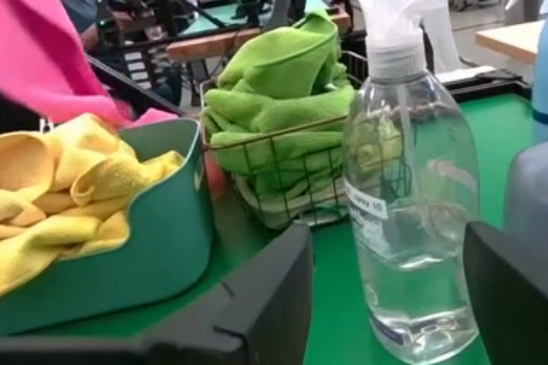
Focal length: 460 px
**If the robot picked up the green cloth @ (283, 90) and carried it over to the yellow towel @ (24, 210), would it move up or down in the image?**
down

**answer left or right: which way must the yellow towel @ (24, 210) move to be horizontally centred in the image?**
right

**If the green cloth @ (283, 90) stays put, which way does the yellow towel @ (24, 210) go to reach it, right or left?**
right

